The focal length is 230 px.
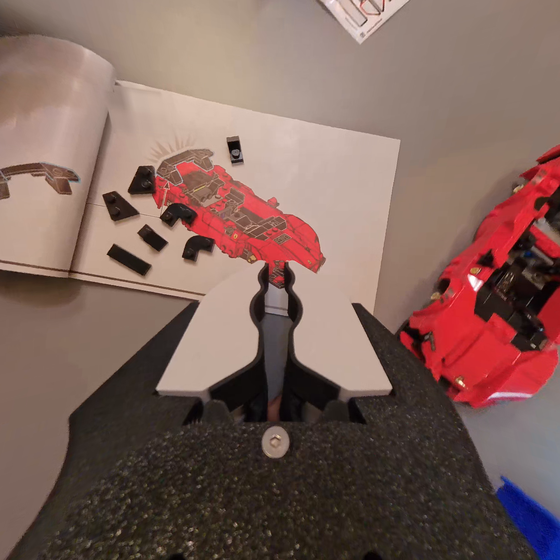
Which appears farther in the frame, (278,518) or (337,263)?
(337,263)

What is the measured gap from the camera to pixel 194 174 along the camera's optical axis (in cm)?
14.8

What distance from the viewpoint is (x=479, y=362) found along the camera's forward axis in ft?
0.41

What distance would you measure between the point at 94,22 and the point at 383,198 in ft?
0.71

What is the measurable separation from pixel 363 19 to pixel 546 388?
0.891 feet

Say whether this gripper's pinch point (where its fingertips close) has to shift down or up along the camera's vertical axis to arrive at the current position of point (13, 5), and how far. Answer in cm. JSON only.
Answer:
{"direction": "up", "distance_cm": 16.4}

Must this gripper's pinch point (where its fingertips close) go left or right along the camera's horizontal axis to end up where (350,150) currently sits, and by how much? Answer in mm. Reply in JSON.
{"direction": "right", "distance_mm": 48}

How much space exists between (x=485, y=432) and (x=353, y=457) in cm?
16.2

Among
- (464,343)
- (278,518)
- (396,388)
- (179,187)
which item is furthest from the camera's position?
(179,187)

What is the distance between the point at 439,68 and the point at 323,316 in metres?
0.20

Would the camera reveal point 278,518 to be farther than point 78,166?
No

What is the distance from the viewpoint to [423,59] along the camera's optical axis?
0.527 ft

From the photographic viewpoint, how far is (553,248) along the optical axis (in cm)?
14.0

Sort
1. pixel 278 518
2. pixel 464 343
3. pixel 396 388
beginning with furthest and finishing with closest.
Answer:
1. pixel 464 343
2. pixel 396 388
3. pixel 278 518

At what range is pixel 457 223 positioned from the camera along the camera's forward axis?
6.10 inches

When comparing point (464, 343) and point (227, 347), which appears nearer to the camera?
point (227, 347)

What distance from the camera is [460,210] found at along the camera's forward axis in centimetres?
15.6

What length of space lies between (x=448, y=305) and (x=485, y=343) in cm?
2.8

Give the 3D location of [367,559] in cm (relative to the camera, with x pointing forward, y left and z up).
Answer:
(4.0, -1.5, -4.7)

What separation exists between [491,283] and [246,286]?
0.446 feet

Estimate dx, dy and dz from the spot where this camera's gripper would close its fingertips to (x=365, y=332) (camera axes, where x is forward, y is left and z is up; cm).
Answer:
(-6.2, -3.2, -2.7)

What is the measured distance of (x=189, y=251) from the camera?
14.2cm

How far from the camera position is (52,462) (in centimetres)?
13.4

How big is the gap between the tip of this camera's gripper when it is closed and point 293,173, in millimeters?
61

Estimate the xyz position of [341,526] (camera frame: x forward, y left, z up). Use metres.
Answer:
(0.040, -0.010, -0.042)

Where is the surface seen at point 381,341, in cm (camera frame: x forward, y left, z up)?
(7.9, -3.4, -2.1)

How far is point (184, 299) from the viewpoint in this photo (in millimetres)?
143
